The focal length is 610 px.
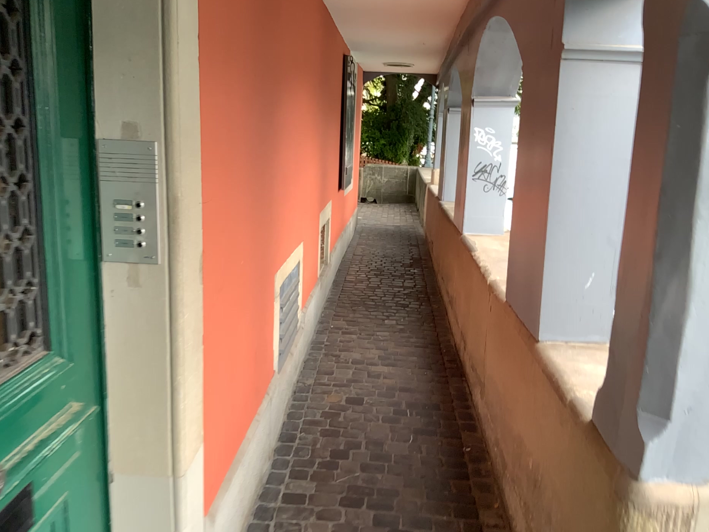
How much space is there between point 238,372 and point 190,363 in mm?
503

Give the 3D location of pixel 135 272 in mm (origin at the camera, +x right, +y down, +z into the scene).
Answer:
(-513, 15, 1433)

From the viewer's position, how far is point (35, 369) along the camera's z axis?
1.14m

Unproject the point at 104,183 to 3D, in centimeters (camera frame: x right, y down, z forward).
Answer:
(-57, -19, 139)

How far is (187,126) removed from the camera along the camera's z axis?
1424 mm

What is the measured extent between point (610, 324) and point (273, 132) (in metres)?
1.46

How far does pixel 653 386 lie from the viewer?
1255mm

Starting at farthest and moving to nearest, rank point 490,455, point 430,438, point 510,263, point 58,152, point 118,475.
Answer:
point 430,438 → point 490,455 → point 510,263 → point 118,475 → point 58,152

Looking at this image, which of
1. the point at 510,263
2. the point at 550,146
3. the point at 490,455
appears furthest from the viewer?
the point at 490,455

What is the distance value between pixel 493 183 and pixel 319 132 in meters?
1.24

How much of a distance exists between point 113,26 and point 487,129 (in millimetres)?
3247

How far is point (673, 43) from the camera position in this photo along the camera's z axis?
116 centimetres

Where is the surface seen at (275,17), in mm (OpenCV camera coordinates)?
(-313, -990, 2437)

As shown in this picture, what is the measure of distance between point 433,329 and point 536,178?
2.45 meters

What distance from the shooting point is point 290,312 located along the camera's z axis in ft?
10.6

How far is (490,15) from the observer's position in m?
3.53

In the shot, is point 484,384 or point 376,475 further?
point 484,384

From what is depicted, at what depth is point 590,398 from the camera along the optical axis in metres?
1.56

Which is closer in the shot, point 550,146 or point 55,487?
point 55,487

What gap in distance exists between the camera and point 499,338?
269 cm

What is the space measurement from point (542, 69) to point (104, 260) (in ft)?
4.95

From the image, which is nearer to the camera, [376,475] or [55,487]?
[55,487]

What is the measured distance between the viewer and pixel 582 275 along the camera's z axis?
81.0 inches
